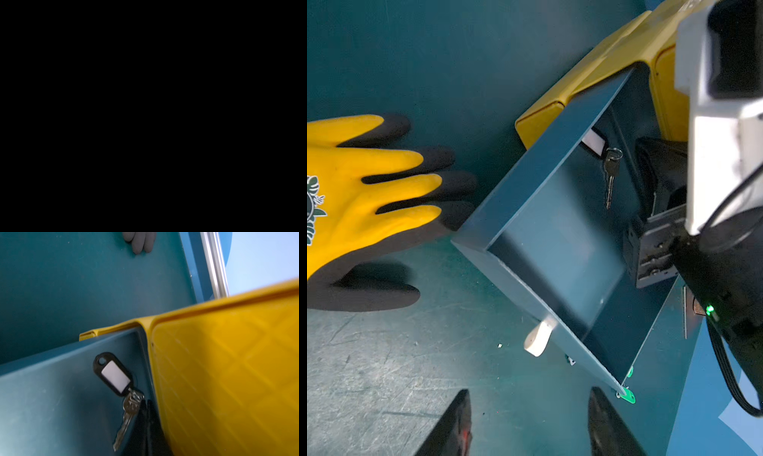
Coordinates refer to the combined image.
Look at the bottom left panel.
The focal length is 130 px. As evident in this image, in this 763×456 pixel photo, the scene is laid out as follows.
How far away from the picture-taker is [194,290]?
1.327ft

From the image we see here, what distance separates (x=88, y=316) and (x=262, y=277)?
1.394 ft

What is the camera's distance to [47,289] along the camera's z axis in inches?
6.03

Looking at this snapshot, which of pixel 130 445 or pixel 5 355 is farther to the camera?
pixel 5 355

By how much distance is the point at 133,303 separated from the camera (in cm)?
24.6

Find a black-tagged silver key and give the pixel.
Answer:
(129, 407)

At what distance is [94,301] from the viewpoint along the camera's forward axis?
193mm

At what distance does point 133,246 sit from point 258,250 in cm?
30.9

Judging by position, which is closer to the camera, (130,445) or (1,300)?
(130,445)

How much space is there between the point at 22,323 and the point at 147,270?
23.6 cm

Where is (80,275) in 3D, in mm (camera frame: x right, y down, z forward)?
(-105, -97, 180)

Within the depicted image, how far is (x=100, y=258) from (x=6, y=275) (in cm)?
12.5

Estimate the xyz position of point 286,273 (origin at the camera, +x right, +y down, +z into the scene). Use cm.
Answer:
(31.6, -15.2, 30.3)

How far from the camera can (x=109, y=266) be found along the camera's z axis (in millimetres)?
213

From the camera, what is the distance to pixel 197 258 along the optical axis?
1.183 ft

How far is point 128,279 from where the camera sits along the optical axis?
239 millimetres

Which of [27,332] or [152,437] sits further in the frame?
[27,332]

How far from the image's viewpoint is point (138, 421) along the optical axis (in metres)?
0.076
